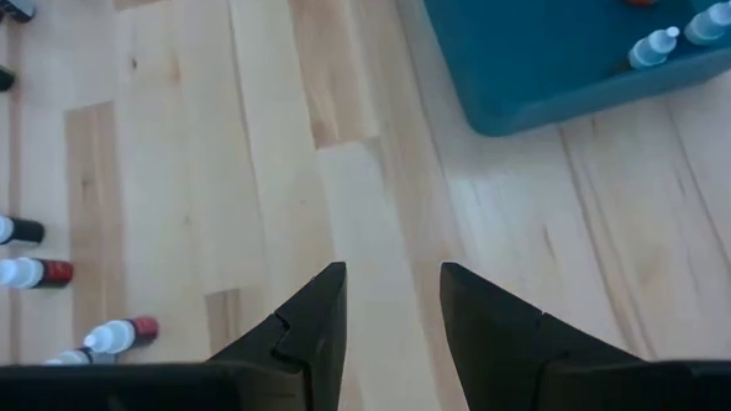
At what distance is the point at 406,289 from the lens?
0.809ft

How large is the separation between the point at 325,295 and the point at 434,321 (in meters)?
0.174

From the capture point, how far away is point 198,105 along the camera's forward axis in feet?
0.923

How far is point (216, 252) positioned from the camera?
0.258 metres

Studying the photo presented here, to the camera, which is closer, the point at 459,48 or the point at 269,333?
the point at 269,333

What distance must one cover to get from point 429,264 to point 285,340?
19.3cm

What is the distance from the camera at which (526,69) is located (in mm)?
273

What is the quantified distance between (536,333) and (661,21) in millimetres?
305

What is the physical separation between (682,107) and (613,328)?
150 millimetres

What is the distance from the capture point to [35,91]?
0.292m

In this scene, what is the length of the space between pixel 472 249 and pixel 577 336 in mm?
186

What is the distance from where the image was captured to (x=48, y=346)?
0.252 metres

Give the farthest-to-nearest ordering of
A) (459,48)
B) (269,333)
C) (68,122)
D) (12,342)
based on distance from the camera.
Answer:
1. (68,122)
2. (12,342)
3. (459,48)
4. (269,333)

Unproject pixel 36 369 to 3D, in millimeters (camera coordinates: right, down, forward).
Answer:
(-30, 15, 35)

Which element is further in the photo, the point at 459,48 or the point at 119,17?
the point at 119,17

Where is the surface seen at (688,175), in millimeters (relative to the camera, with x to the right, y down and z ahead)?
(200, -18, 252)

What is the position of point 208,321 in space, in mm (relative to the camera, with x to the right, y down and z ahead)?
(-100, 73, 249)

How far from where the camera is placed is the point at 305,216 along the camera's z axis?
0.260m

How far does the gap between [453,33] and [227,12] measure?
0.173 m

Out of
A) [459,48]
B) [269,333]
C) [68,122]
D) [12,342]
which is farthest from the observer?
[68,122]

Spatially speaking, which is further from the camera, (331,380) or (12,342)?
(12,342)

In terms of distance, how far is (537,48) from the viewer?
27.5 centimetres

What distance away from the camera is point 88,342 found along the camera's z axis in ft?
0.679
